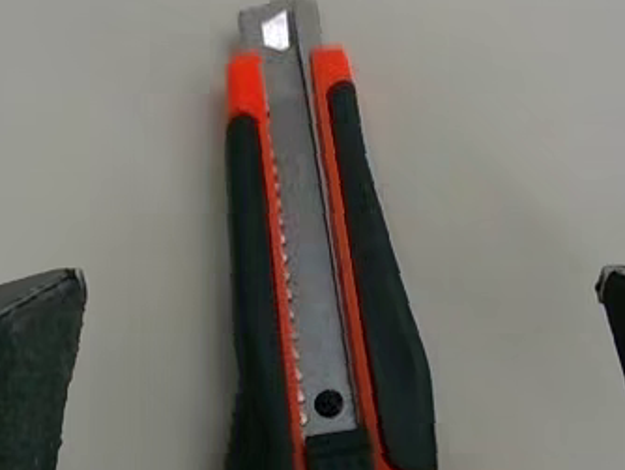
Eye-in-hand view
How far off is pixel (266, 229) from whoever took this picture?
14.8 centimeters
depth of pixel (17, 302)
7.8 centimeters
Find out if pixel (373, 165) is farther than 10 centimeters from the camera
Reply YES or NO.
YES
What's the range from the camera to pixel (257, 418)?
12.7 centimeters
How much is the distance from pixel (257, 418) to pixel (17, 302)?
5.9 centimeters
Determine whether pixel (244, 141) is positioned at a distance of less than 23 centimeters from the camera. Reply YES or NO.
YES
